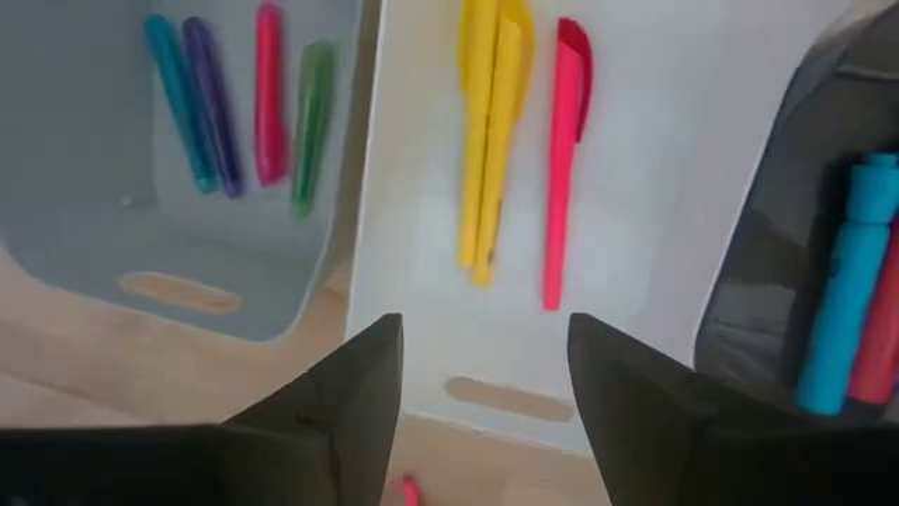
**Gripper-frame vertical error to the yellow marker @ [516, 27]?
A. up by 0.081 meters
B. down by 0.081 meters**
A

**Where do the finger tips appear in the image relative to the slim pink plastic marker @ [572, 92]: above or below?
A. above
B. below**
B

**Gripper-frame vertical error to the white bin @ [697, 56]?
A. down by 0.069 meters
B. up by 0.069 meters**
B

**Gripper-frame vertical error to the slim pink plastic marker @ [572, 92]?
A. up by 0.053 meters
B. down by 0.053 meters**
A

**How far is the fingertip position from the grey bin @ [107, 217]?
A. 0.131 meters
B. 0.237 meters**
B

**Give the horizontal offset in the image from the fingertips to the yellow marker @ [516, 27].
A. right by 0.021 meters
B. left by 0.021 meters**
A

